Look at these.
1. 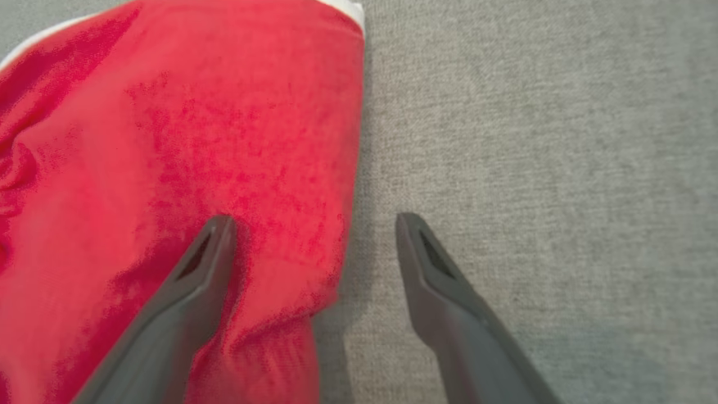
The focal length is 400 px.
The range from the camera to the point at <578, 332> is 4.2 in.
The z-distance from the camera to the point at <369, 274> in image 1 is 4.7 in.
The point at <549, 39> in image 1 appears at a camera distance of 5.1 in.
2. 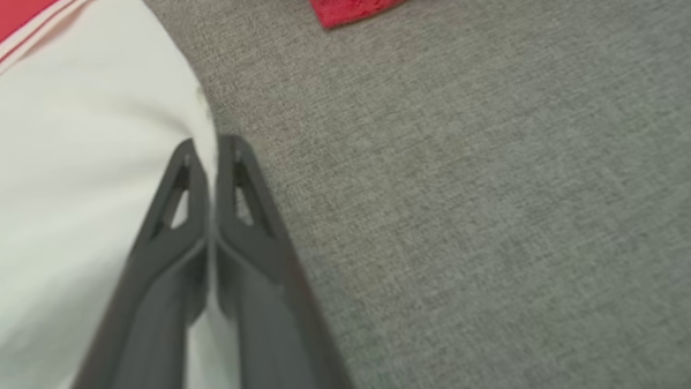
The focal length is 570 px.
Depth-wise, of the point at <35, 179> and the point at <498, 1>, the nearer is the point at <35, 179>.
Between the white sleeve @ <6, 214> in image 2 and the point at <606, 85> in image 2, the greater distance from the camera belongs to the point at <606, 85> in image 2.
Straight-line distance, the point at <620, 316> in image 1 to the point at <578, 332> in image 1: 0.4 in.
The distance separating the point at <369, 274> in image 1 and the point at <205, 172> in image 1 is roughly 2.2 in.
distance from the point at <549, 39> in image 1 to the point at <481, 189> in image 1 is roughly 2.0 in
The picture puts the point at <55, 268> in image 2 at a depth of 4.4 in.
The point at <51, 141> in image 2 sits 4.8 in from the camera.
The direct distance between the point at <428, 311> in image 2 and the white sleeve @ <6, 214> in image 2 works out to 4.0 in.
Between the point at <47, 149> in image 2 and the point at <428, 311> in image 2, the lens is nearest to the point at <47, 149> in image 2.
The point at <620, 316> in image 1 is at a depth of 4.1 in.
